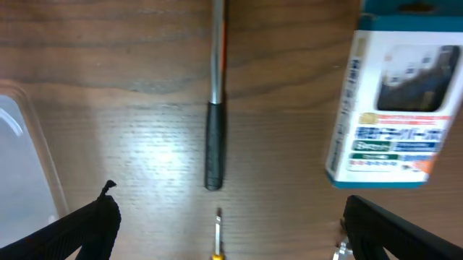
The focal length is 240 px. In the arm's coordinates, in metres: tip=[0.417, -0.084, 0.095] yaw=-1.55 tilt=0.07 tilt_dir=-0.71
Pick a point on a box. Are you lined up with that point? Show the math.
Box: pixel (402, 86)
Where the gripper would land: (224, 127)
Offset right in the picture ≈ 0.132 m
Offset up in the picture ≈ 0.033 m
Picture right, in the arm's axes = (cos(yaw), sin(yaw)) = (cos(-1.55), sin(-1.55)) = (0.021, -1.000)
Picture up, in the arm's axes = (-sin(yaw), cos(yaw)) = (1.000, 0.021)
Move = offset right × picture right + offset up × picture up = 0.132 × (0.021, -1.000) + 0.033 × (1.000, 0.021) = (0.036, -0.131) m
Target = tip + move = (0.417, -0.084) + (0.036, -0.131) = (0.453, -0.215) m
Distance to move = √(0.036² + (-0.131)²) = 0.136 m
Lined up (within 0.02 m)? 0.136 ≥ 0.02, so no
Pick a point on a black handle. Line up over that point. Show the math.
Black handle: pixel (215, 108)
Where the gripper would land: (224, 127)
Offset right in the picture ≈ -0.007 m
Offset up in the picture ≈ 0.016 m
Picture right, in the arm's axes = (cos(yaw), sin(yaw)) = (cos(-1.55), sin(-1.55)) = (0.021, -1.000)
Picture up, in the arm's axes = (-sin(yaw), cos(yaw)) = (1.000, 0.021)
Move = offset right × picture right + offset up × picture up = -0.007 × (0.021, -1.000) + 0.016 × (1.000, 0.021) = (0.016, 0.007) m
Target = tip + move = (0.417, -0.084) + (0.016, 0.007) = (0.433, -0.077) m
Distance to move = √(0.016² + 0.007²) = 0.017 m
Already lined up (within 0.02 m)? 0.017 < 0.02, so yes
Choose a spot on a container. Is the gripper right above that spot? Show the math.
Container: pixel (32, 201)
Where the gripper would land: (224, 127)
Offset right in the picture ≈ -0.185 m
Offset up in the picture ≈ -0.080 m
Picture right, in the arm's axes = (cos(yaw), sin(yaw)) = (cos(-1.55), sin(-1.55)) = (0.021, -1.000)
Picture up, in the arm's axes = (-sin(yaw), cos(yaw)) = (1.000, 0.021)
Move = offset right × picture right + offset up × picture up = -0.185 × (0.021, -1.000) + (-0.080) × (1.000, 0.021) = (-0.084, 0.183) m
Target = tip + move = (0.417, -0.084) + (-0.084, 0.183) = (0.333, 0.099) m
Distance to move = √((-0.084)² + 0.183²) = 0.201 m
Lined up (within 0.02 m)? 0.201 ≥ 0.02, so no
